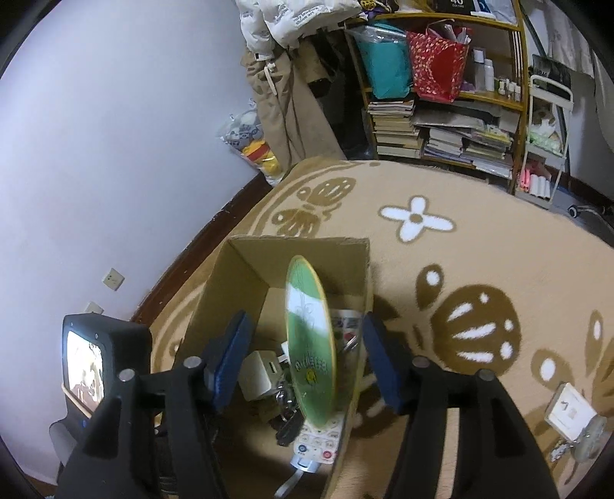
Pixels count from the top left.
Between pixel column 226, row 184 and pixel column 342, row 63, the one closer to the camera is pixel column 342, row 63.
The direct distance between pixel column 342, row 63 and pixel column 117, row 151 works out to 105 centimeters.
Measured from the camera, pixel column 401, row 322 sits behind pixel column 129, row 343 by 15 centimeters.
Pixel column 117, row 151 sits 67 centimeters from the camera.
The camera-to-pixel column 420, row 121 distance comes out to 77 centimeters.
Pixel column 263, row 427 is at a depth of 20 centimeters.
